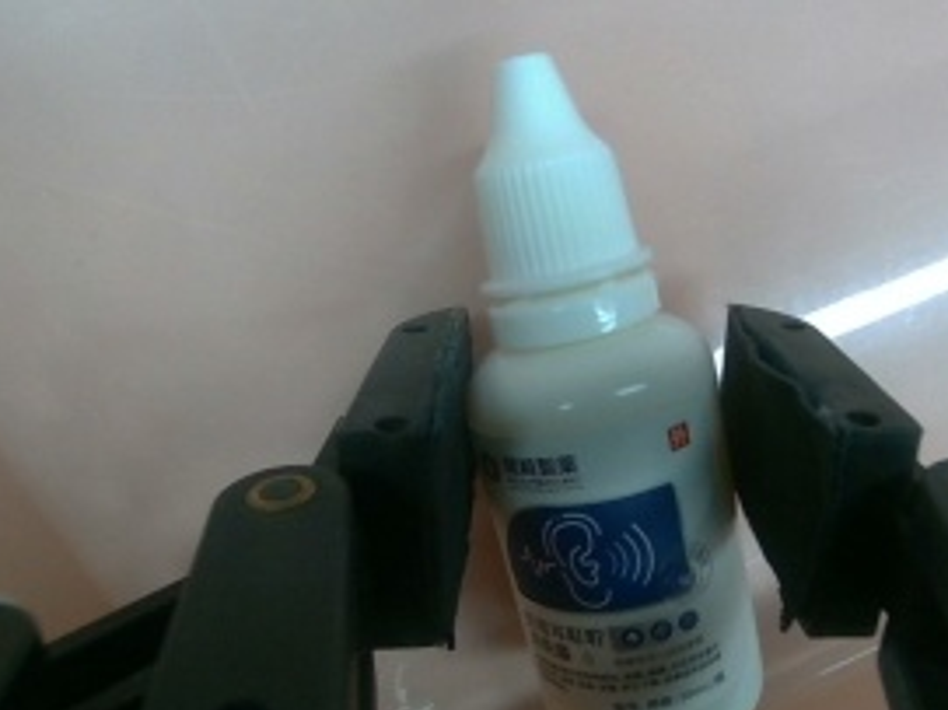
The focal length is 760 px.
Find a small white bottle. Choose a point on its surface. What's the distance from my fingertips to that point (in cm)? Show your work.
Where the fingertips would meet: at (594, 387), depth: about 10.8 cm
Small white bottle: at (592, 382), depth: about 8.3 cm
Forward = object depth - fingertip depth = 8.3 - 10.8 = -2.5 cm
Right of the fingertips: about -0.1 cm
Down from the fingertips: about 0.1 cm
Total distance = sqrt(forward^2 + right^2 + down^2) = sqrt((-2.5)^2 + (-0.1)^2 + 0.1^2) = 2.5 cm
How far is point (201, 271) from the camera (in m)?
0.100
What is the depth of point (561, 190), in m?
0.081
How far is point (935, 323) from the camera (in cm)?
11.6
